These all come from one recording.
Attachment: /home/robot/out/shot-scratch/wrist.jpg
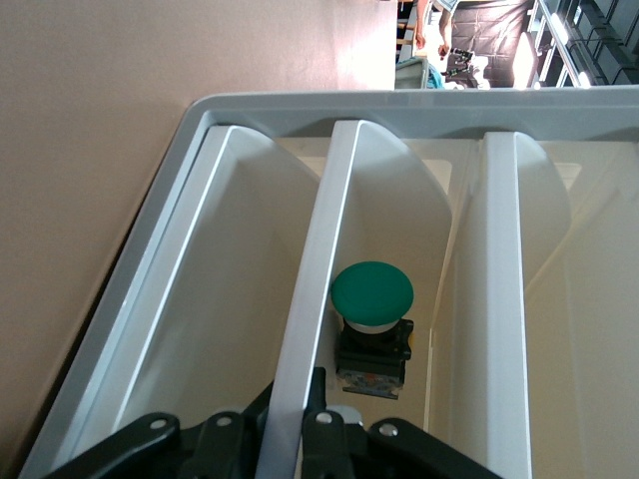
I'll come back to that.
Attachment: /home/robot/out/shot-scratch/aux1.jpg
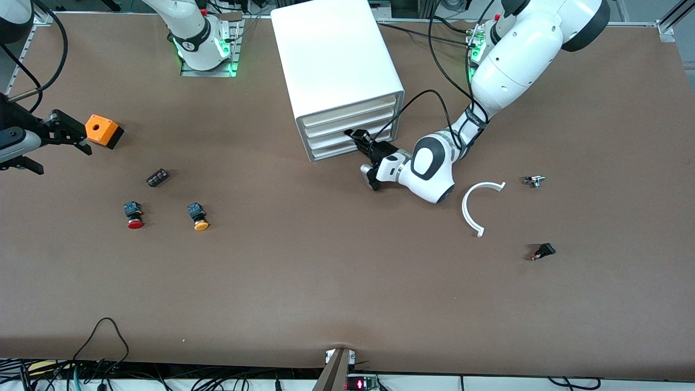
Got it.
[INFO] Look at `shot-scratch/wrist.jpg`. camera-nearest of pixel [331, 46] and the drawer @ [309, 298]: the drawer @ [309, 298]
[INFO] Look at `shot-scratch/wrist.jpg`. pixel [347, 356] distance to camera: 19.3 centimeters
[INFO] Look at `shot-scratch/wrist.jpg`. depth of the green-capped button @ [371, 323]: 16.8 centimeters
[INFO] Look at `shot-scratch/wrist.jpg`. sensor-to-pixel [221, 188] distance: 19.7 centimeters
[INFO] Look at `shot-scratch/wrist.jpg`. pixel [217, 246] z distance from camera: 20.1 centimeters
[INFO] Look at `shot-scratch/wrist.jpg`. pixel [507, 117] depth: 17.3 centimeters
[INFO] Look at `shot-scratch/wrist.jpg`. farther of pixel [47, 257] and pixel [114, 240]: pixel [114, 240]
